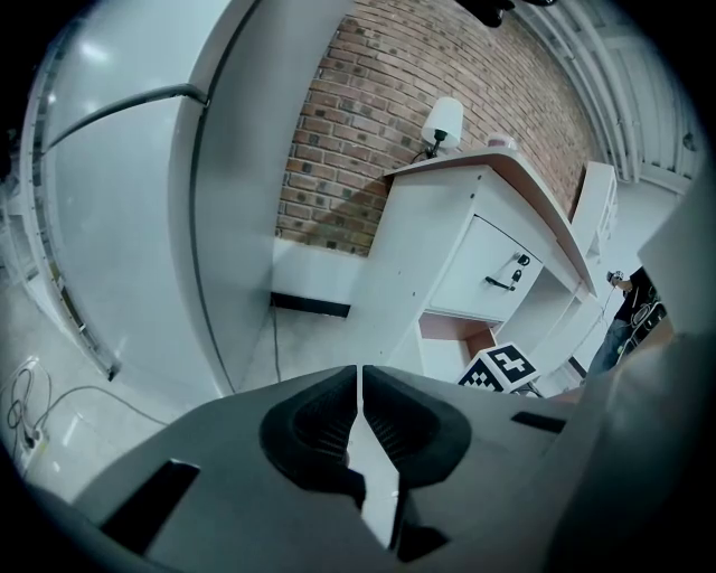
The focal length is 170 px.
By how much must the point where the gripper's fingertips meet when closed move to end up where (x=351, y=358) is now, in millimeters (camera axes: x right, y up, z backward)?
(-54, -277, -595)

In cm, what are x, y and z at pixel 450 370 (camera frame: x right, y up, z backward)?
(23.9, -23.7, -39.7)

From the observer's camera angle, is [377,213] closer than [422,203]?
No

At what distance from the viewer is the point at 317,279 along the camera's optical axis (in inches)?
33.24

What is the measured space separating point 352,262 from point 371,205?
29.5 centimetres

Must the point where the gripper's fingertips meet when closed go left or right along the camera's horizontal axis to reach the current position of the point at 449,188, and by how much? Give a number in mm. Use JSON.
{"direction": "right", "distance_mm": 168}

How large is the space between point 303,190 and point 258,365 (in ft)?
2.440

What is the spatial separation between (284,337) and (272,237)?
0.453 metres

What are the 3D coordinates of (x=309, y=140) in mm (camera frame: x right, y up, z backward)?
(-221, 601, -557)

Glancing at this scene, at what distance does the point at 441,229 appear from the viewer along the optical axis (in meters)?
0.304

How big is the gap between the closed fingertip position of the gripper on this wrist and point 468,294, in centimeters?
30.5

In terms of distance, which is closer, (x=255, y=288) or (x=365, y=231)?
(x=255, y=288)

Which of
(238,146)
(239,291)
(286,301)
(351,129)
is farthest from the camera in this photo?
(286,301)

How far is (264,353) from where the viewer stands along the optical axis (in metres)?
0.608

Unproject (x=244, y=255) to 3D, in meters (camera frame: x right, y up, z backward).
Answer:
(-0.313, 0.076, -0.390)

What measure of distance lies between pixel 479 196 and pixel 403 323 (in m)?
0.298

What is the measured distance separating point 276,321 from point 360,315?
0.427 metres

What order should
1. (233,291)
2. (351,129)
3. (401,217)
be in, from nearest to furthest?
(233,291) → (401,217) → (351,129)

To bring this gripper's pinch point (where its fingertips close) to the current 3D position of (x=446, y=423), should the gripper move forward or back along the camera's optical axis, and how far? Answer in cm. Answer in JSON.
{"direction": "back", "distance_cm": 6.3}

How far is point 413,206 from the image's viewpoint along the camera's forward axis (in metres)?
0.435

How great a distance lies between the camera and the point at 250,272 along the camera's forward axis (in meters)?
0.455

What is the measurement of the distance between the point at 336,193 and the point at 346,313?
64.4 cm

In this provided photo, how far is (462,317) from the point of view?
1.189 ft

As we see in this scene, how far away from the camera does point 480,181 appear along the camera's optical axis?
215 millimetres

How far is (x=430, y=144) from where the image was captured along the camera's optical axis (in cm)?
62.9

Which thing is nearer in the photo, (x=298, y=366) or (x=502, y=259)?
(x=502, y=259)

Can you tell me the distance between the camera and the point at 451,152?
65.7cm
